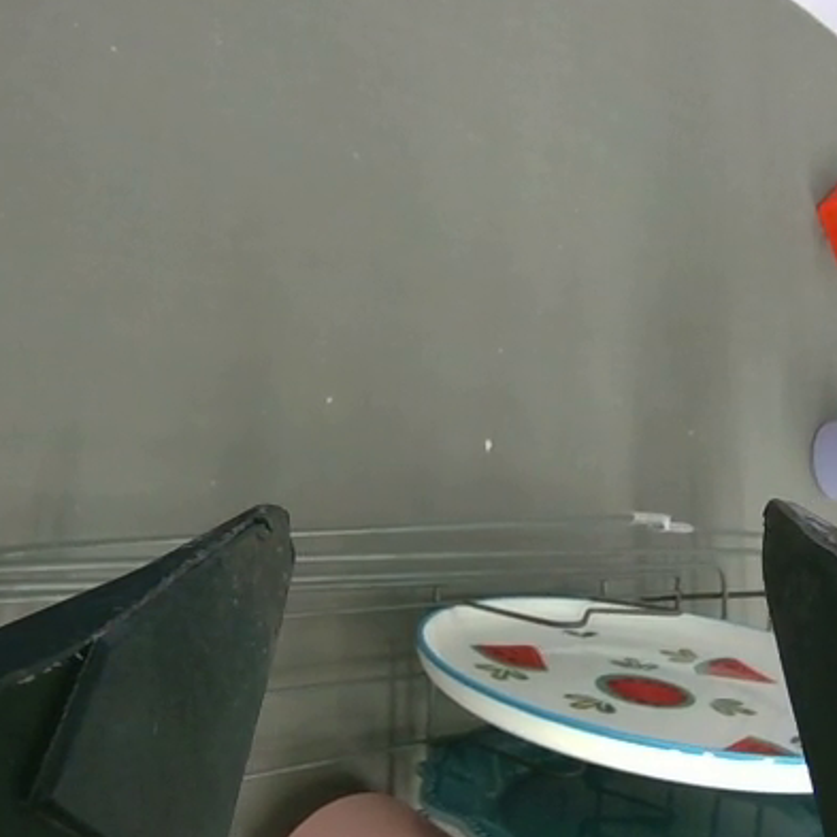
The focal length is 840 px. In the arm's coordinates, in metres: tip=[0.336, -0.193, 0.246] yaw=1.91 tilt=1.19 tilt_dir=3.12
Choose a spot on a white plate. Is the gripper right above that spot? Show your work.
White plate: at (674, 697)
Spot straight below the gripper: (138, 549)
Gap right in the picture ~ 0.178 m
Gap up in the picture ~ -0.058 m
Picture right, in the arm's axes = (cos(yaw), sin(yaw)) = (cos(1.91), sin(1.91)) = (-0.333, 0.943)
Picture up, in the arm's axes = (-sin(yaw), cos(yaw)) = (-0.943, -0.333)
Move = gap right * picture right + gap up * picture up = 0.178 * (-0.333, 0.943) + (-0.058) * (-0.943, -0.333) = (-0.005, 0.187) m
Goal = tip + move = (0.336, -0.193) + (-0.005, 0.187) = (0.331, -0.006) m
Distance to move = sqrt((-0.005)**2 + 0.187**2) = 0.187 m
Lined up (within 0.02 m)? 0.187 >= 0.02, so no
